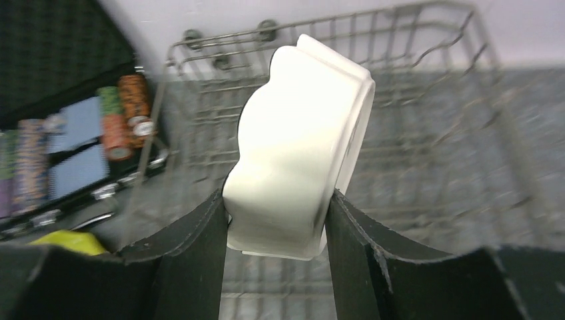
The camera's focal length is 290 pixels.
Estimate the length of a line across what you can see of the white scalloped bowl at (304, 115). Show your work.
True span ≈ 11.1 cm
Edge pixels: (263, 255), (326, 46)
Span in pixels = sqrt((326 - 263)^2 + (255 - 46)^2) = 218 px
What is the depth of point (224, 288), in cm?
36.3
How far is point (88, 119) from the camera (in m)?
0.486
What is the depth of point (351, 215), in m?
0.103
